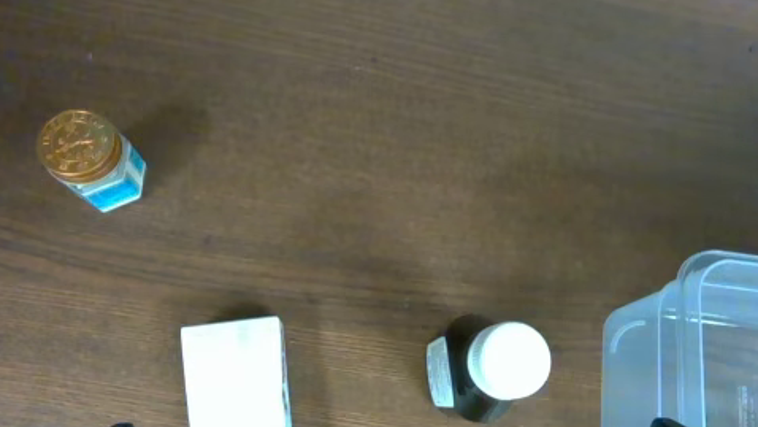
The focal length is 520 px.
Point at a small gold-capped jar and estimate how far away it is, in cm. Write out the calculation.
Pixel: (88, 154)
Endpoints: (67, 185), (119, 133)
Span in the image = √((119 − 67)² + (185 − 133)²) = 74 px
Actual span ≈ 3.8 cm
Distance = focal length × actual span ÷ span in the image = 520 × 3.8 ÷ 74 = 26.7 cm
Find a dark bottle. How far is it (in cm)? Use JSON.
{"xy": [489, 359], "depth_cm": 20.1}
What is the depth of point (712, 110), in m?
0.383
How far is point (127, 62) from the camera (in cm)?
33.8
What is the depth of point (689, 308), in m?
0.233
